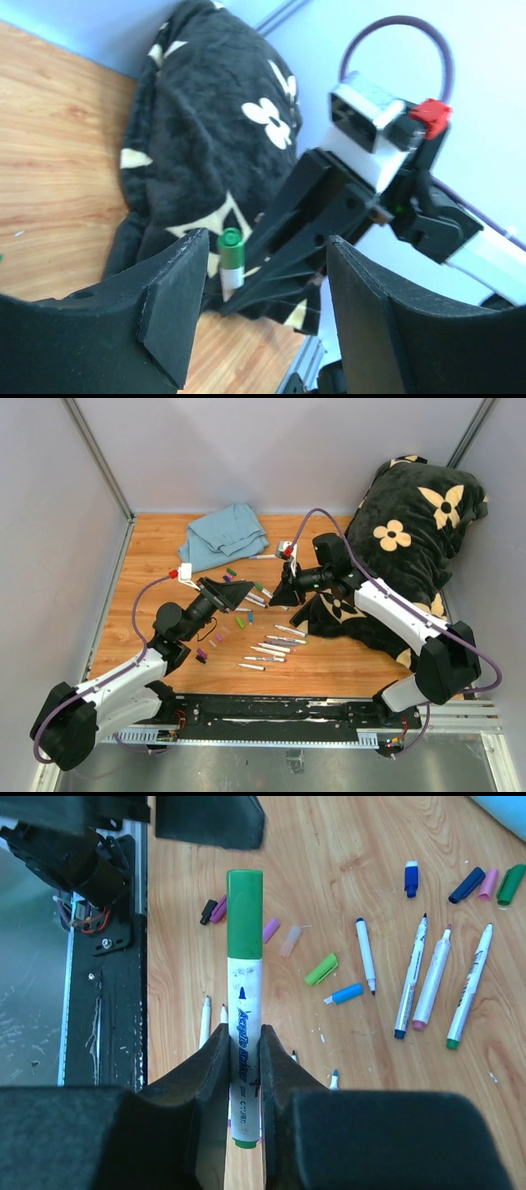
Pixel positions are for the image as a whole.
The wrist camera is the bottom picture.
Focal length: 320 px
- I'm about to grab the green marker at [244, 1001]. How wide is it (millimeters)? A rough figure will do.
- About 12 mm.
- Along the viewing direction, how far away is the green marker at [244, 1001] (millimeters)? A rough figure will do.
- About 120 mm.
